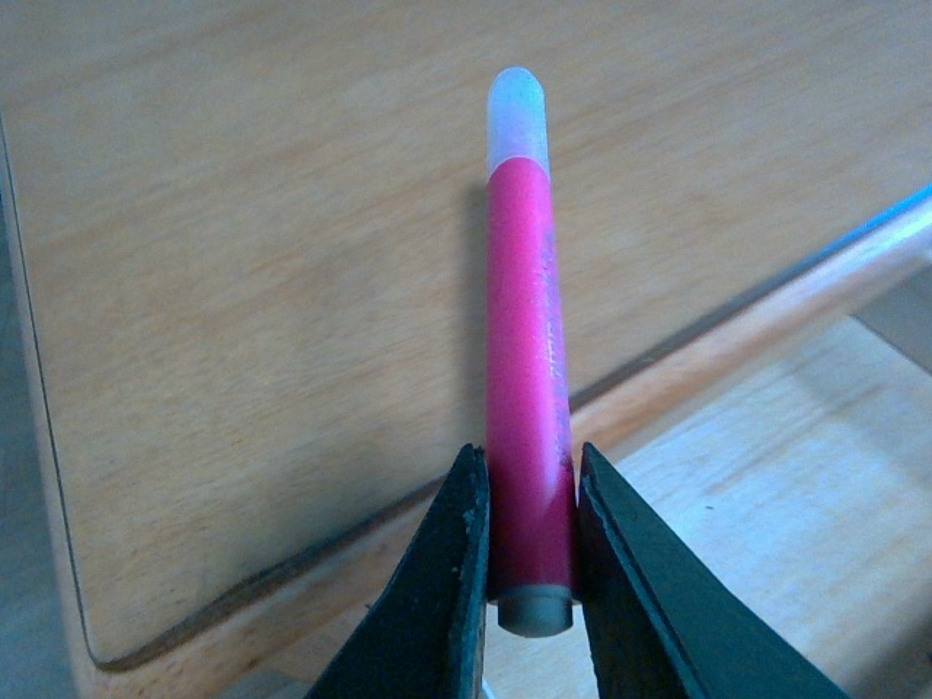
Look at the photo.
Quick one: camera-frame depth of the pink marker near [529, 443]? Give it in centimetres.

9.8

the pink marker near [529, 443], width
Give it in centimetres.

1.5

